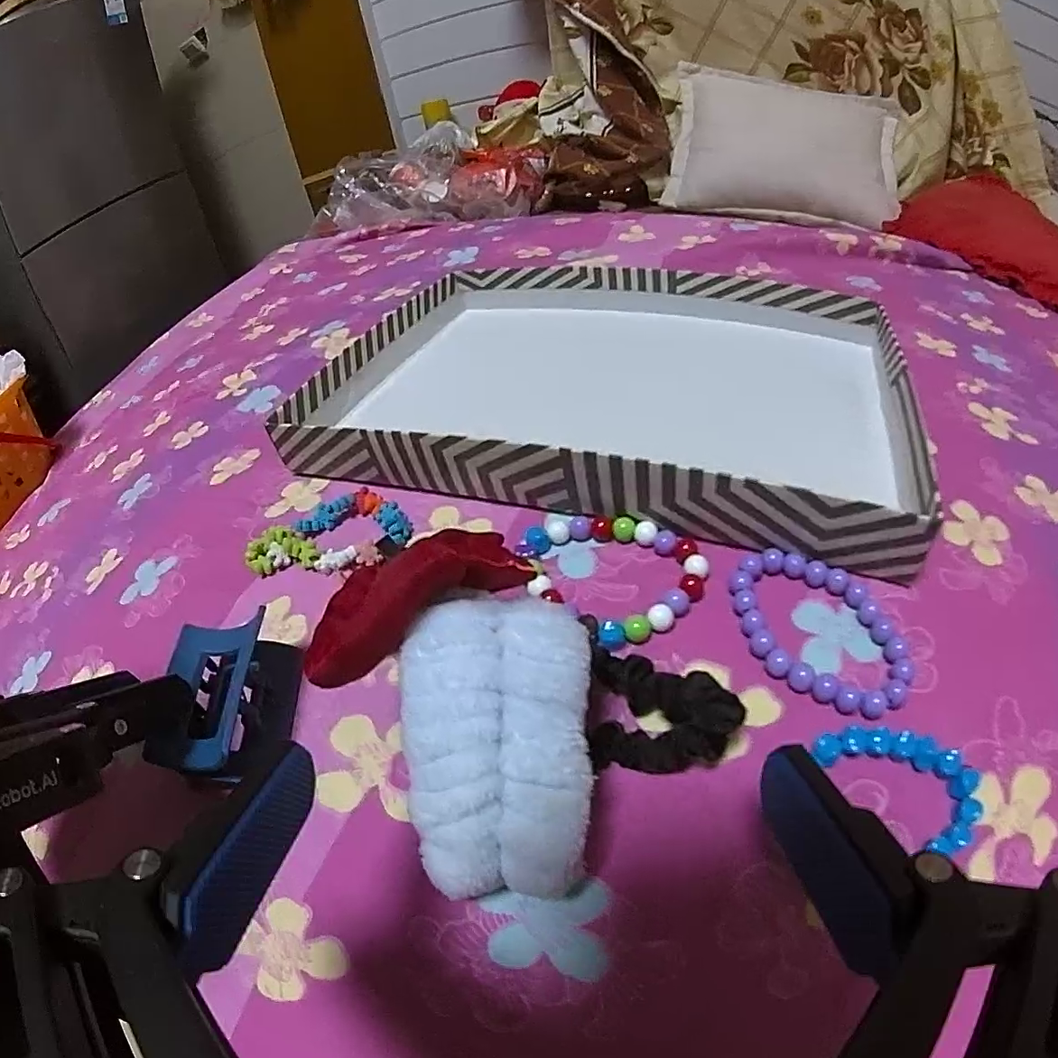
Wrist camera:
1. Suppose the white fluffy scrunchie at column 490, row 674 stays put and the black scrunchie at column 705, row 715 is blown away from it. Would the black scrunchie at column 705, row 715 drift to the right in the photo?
yes
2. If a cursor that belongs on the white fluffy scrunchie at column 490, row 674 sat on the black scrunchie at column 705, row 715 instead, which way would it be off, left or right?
right
